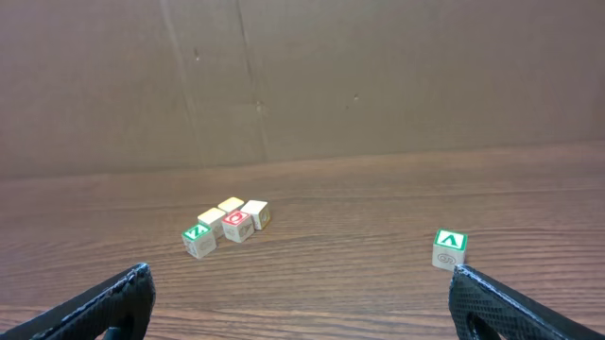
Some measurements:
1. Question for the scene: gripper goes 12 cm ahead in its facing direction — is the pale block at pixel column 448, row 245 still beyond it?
yep
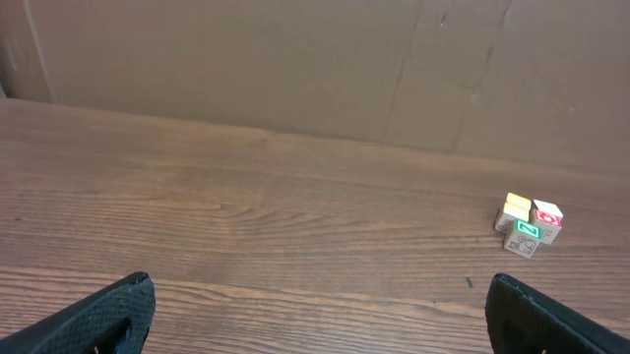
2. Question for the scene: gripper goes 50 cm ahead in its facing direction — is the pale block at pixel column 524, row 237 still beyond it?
nope
